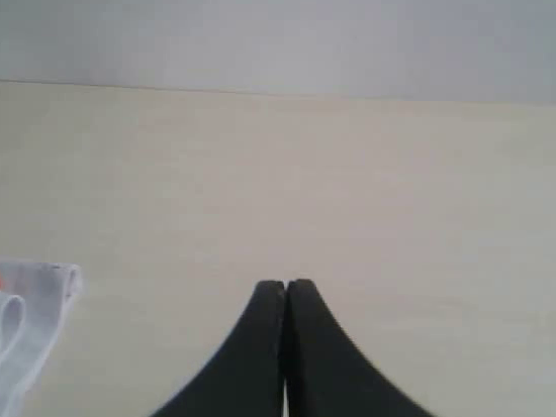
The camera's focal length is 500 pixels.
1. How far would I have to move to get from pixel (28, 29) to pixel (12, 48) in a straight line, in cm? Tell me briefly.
Pixel (28, 29) and pixel (12, 48) sit about 3.7 cm from each other.
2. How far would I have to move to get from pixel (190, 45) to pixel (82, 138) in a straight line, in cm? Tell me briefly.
Between pixel (190, 45) and pixel (82, 138), the distance is 17.4 cm.
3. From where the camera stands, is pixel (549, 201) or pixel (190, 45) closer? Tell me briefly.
From the camera's viewpoint, the closer of pixel (549, 201) and pixel (190, 45) is pixel (549, 201).
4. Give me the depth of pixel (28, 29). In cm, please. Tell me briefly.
Pixel (28, 29) appears at a camera distance of 58.9 cm.
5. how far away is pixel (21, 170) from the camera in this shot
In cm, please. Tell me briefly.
Measured from the camera, pixel (21, 170) is 47.6 cm away.
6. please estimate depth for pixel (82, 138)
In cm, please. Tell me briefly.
Measured from the camera, pixel (82, 138) is 52.4 cm away.
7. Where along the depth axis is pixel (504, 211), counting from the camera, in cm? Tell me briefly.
From where the picture was taken, pixel (504, 211) is about 46.1 cm away.
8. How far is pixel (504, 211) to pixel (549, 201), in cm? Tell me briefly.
As the crow flies, pixel (504, 211) to pixel (549, 201) is 5.3 cm.
